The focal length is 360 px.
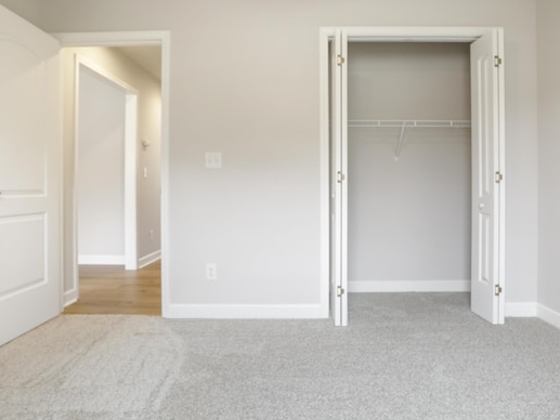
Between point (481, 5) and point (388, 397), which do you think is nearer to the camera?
point (388, 397)

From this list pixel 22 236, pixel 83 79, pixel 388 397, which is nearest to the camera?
pixel 388 397

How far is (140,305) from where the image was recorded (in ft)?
10.3

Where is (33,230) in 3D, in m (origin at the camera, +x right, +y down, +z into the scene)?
(-1.71, 0.14, 2.56)

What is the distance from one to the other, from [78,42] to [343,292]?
9.13ft

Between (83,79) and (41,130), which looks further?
(83,79)

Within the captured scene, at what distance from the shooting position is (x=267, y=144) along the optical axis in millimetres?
2785

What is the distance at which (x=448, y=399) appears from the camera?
5.44 ft

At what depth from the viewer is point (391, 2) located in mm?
2726

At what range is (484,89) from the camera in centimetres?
264

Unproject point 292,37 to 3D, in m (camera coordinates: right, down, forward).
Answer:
(0.10, -1.32, 2.75)

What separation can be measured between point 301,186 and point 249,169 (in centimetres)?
42

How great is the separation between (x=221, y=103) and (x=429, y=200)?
2.15 metres

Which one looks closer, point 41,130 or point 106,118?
point 41,130

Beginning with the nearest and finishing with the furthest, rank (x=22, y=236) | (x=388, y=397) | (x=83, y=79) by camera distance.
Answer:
1. (x=388, y=397)
2. (x=22, y=236)
3. (x=83, y=79)

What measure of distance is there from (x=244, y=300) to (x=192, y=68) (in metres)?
1.82

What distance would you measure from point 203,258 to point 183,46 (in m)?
1.63

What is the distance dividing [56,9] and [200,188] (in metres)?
1.80

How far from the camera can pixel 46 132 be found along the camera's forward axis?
2.68 meters

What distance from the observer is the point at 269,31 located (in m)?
2.76

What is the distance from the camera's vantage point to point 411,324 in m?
2.61

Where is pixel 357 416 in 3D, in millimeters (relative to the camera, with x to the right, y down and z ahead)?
(332, 876, 1553)

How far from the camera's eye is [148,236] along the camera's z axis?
5.05m
